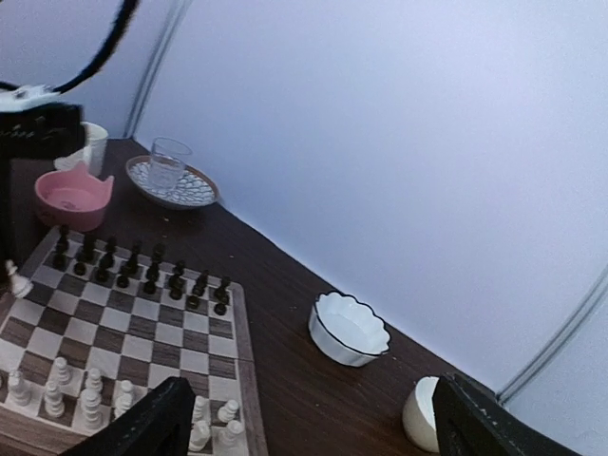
* **farther item, the surface at (x=313, y=401) vs the surface at (x=115, y=178):** the surface at (x=115, y=178)
* **the surface at (x=569, y=76)–the surface at (x=510, y=33) distance:** 0.144 m
* **shallower of the surface at (x=569, y=76) and the surface at (x=491, y=345):** the surface at (x=569, y=76)
* **distance camera to the surface at (x=501, y=260):** 0.550 m
* **depth to the surface at (x=150, y=166):** 0.592 m
* **range to the surface at (x=510, y=33):** 0.464 m
* **spatial distance the surface at (x=491, y=345) to the surface at (x=501, y=260):** 0.189 m
